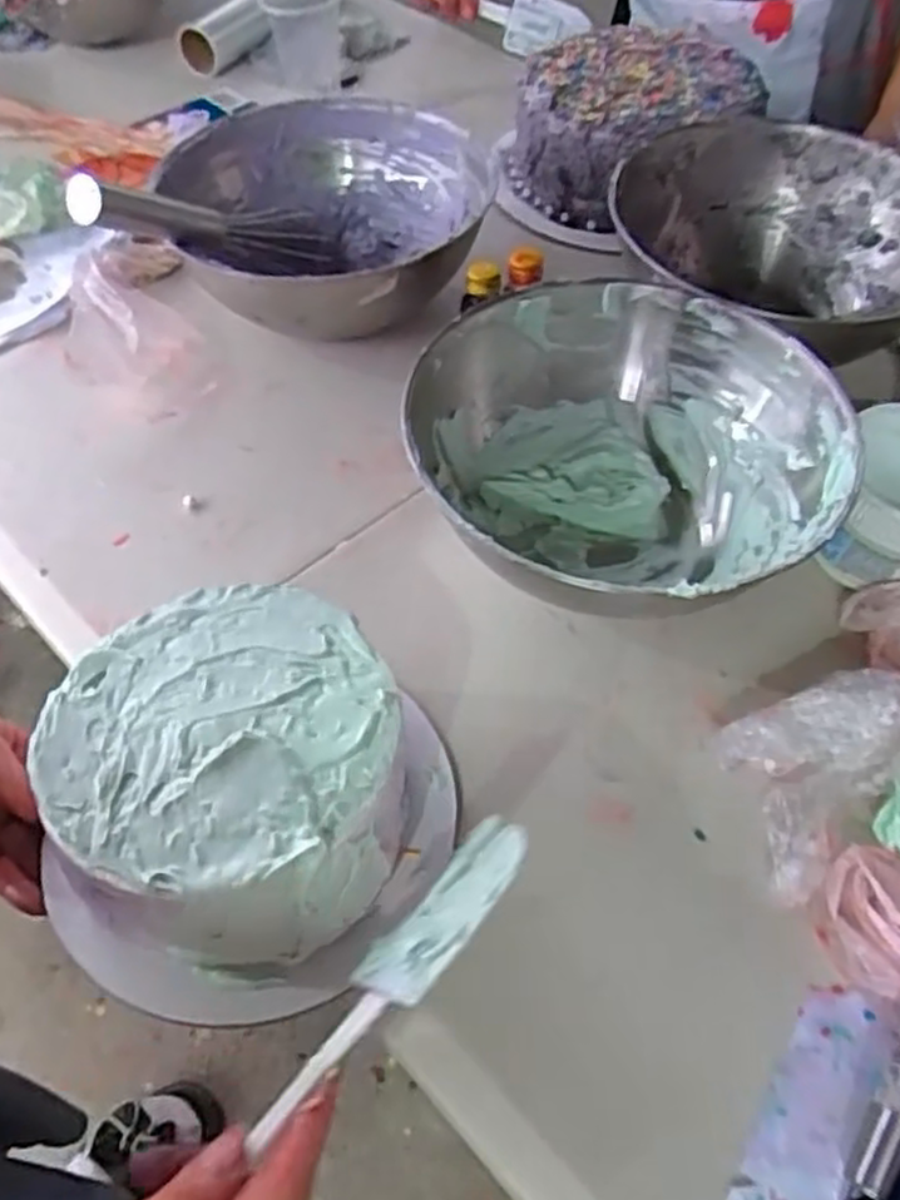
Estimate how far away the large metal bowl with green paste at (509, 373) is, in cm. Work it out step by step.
Edges: (402, 440), (861, 443)
Real size ≈ 27.4 cm
Apparent size = sqrt((861 - 402)^2 + (443 - 440)^2) = 459 px
Focal length ≈ 900 px
Distance from the camera = focal length * real size / apparent size = 900 * 27.4 / 459 = 53.7 cm
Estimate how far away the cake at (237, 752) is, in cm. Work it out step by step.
Edges: (213, 588), (213, 966)
Real size ≈ 16.6 cm
Apparent size = 966 - 588 = 378 px
Distance from the camera = focal length * real size / apparent size = 900 * 16.6 / 378 = 39.5 cm
